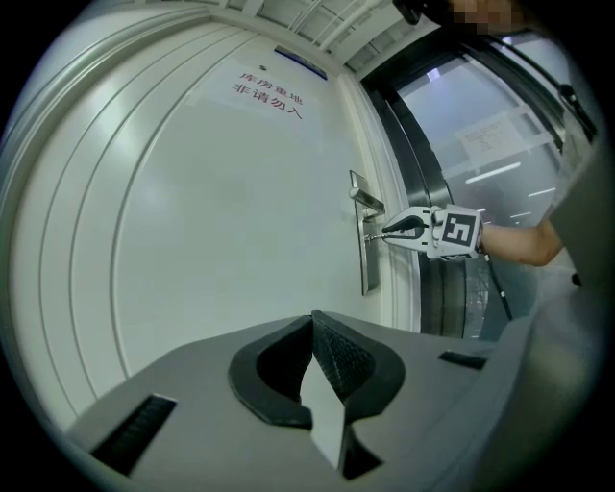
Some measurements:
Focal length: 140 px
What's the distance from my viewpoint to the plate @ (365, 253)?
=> 0.337 meters.
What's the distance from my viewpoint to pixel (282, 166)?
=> 0.249 meters.
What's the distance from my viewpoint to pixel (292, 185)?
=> 0.255 meters.
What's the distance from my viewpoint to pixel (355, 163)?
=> 0.407 meters.
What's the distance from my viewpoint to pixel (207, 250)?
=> 0.160 meters.
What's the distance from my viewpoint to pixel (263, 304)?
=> 0.191 meters.
